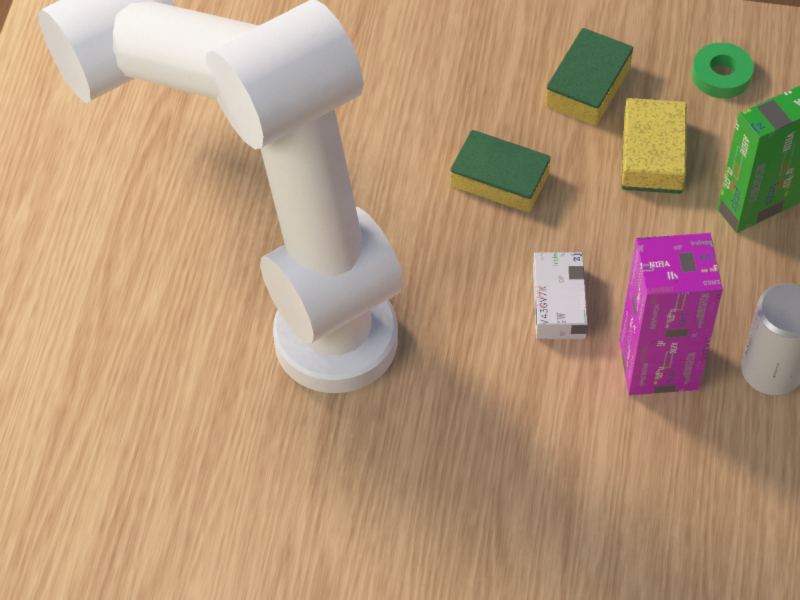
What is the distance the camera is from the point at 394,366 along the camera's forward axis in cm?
200.2

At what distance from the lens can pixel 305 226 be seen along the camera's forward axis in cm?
181.2

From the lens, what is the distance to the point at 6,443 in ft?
6.41

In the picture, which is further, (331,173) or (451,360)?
(451,360)

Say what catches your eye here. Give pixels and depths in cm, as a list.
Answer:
- sponge (589,76): 217.2 cm

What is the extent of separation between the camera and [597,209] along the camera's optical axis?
6.933 feet

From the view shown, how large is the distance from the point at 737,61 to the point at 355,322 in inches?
23.72

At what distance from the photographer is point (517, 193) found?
2089 mm

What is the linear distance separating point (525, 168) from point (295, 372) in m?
0.36

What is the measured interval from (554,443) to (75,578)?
50.5 cm

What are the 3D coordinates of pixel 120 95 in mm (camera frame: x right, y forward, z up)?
(-328, 2210, 240)

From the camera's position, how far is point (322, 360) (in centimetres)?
196.5

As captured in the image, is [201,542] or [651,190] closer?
[201,542]

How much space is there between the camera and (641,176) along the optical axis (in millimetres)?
2103

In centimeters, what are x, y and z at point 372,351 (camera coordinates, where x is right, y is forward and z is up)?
(-2.9, 197.1, -5.4)

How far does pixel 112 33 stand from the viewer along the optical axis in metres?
1.79

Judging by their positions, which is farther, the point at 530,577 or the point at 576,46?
the point at 576,46

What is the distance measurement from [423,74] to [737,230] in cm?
41.8
